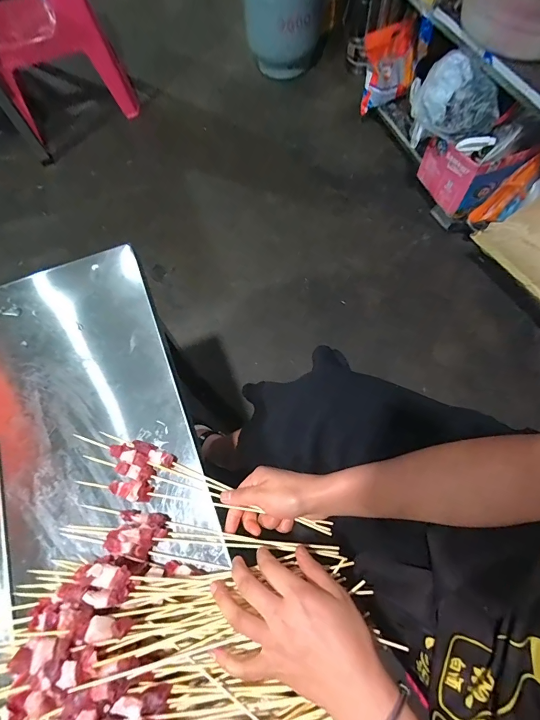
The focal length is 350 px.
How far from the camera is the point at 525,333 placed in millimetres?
1060

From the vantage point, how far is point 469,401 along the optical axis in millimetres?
1015

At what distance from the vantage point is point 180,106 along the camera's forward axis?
150.4 cm

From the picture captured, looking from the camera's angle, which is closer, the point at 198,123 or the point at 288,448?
the point at 288,448

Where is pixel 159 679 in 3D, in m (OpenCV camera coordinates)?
(-0.095, 0.277, 0.302)

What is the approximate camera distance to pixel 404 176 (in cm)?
125.1

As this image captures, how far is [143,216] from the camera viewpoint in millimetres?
1303

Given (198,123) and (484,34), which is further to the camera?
(198,123)

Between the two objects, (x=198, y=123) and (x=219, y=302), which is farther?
(x=198, y=123)

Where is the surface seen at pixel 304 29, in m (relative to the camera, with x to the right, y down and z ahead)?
(0.131, -1.249, 1.328)

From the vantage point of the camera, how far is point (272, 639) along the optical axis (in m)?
0.283

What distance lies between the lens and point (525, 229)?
91.0 centimetres

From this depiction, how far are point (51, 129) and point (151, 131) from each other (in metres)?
0.443

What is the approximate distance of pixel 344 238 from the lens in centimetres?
121.3

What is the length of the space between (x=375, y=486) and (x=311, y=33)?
1699mm

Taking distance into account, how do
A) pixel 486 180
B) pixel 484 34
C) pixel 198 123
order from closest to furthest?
pixel 484 34
pixel 486 180
pixel 198 123

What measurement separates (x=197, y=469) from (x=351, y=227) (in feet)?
3.557

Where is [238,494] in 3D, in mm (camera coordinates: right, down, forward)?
(-34, 148, 382)

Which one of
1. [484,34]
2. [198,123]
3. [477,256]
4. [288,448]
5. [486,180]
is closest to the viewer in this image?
[288,448]

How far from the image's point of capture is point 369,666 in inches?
10.40

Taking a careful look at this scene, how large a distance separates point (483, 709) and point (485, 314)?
103.2 cm

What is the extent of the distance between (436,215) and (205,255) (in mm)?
826

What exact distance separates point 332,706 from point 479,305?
3.743ft
